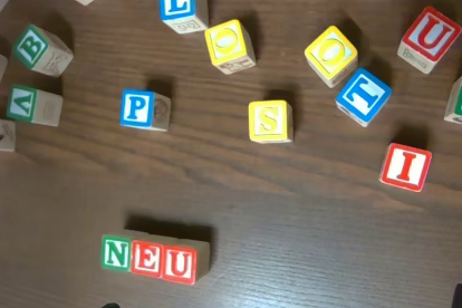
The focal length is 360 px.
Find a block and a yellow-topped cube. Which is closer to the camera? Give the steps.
Block: pixel (432, 34), depth: about 25.2 cm
Yellow-topped cube: pixel (269, 112), depth: about 27.9 cm
Compare the depths: 25.2 < 27.9
Closer: block
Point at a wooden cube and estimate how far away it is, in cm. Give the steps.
Location: (42, 53)
Edge pixels: (34, 71), (52, 34)
Apparent size = sqrt((52 - 34)^2 + (71 - 34)^2) = 41 px
Physical size: about 3.8 cm
Distance = focal length * physical size / apparent size = 360 * 3.8 / 41 = 33.4 cm
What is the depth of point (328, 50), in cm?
26.8
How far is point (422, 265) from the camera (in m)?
0.290
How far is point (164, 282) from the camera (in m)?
0.340
